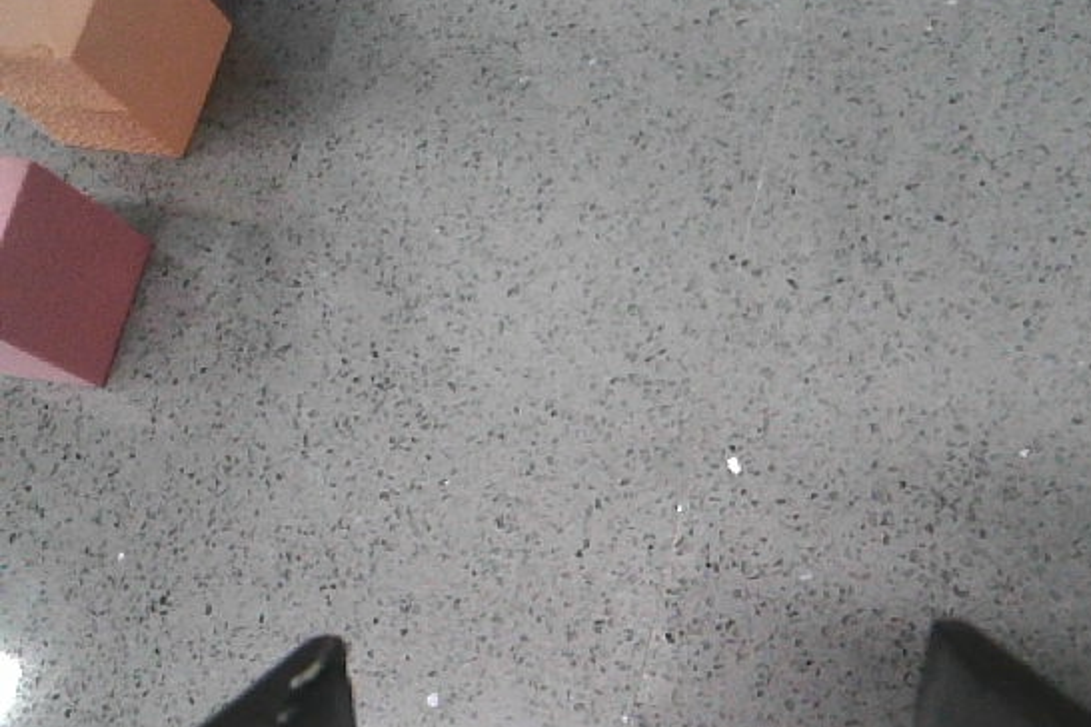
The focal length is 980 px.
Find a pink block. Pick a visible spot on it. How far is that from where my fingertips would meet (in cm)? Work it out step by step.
Where the fingertips would meet: pixel (658, 704), depth ≈ 11.7 cm
Pink block: pixel (72, 262), depth ≈ 33.9 cm
Ahead = object depth - fingertip depth = 33.9 - 11.7 = 22.2 cm
Right of the fingertips ≈ -19.4 cm
Down from the fingertips ≈ -9.1 cm
Distance = sqrt(ahead^2 + right^2 + down^2) = sqrt(22.2^2 + (-19.4)^2 + (-9.1)^2) = 30.9 cm
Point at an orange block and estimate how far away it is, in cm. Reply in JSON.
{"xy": [108, 58], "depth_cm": 34.3}
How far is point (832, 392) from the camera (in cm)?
30.4
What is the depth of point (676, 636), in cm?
29.2
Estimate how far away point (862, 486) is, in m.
0.293
